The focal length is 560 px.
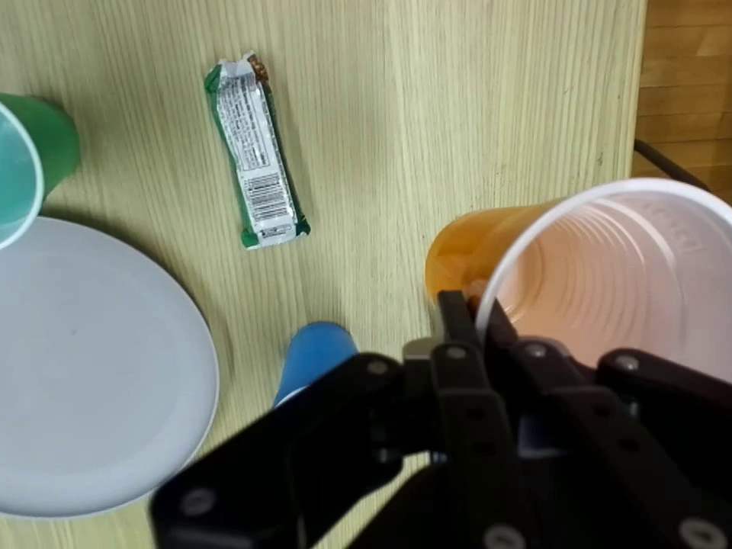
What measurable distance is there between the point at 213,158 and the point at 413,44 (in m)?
0.17

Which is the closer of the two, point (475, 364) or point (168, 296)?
point (475, 364)

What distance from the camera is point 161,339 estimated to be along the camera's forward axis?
449mm

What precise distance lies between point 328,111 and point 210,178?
0.10 metres

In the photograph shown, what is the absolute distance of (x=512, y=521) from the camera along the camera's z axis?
0.236 feet

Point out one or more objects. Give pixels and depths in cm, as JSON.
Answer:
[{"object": "grey plate", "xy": [48, 366], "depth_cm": 44.3}, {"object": "green-wrapped bar", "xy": [257, 153], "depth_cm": 38.9}, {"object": "orange cup", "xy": [634, 283], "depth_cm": 19.7}]

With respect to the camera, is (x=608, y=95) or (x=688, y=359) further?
(x=608, y=95)

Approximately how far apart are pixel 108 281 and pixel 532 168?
343 mm

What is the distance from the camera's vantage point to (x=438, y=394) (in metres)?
0.10

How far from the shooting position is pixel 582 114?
0.44 meters

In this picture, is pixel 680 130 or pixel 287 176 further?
pixel 680 130

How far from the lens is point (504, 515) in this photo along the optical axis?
7.3cm

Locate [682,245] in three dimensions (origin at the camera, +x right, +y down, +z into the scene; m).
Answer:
(0.095, -0.009, 0.169)

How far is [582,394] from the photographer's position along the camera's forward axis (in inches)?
4.06

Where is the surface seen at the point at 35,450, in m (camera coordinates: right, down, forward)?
(-0.276, 0.147, 0.467)

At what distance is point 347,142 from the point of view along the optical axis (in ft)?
1.38

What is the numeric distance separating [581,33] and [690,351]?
31.9 centimetres

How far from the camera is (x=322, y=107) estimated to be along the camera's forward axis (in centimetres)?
41.0
